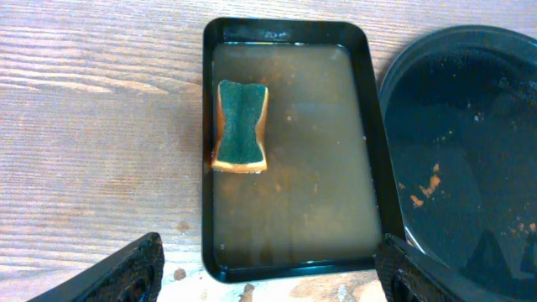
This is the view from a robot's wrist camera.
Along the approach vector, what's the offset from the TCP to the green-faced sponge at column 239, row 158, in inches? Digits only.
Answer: 6.3
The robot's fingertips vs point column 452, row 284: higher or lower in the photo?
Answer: higher
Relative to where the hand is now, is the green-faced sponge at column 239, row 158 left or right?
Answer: left
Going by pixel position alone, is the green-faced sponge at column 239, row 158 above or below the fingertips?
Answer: above
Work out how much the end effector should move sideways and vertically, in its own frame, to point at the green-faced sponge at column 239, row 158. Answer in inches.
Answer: left by 1.2 / down by 1.9
